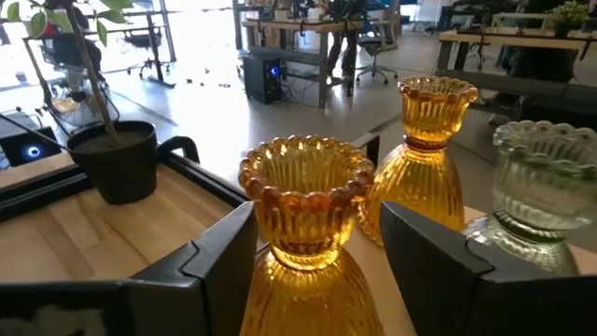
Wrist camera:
**Question:** Would you say the surface at (214, 321) sits under 0.03 meters away from the camera?
**Answer:** nope

**Question:** farther from camera: the surface at (361, 116) or the surface at (305, 189)?
**Answer:** the surface at (361, 116)

**Question:** How much farther into the scene does the surface at (538, 90) lie than the surface at (265, 157)?
**Answer:** roughly 1.96 meters

**Question:** Find the distance between the surface at (384, 35) and the camera.
**Answer:** roughly 4.07 meters

**Question:** What's the distance to the surface at (118, 43) from the camera position?
**Answer:** roughly 4.49 meters

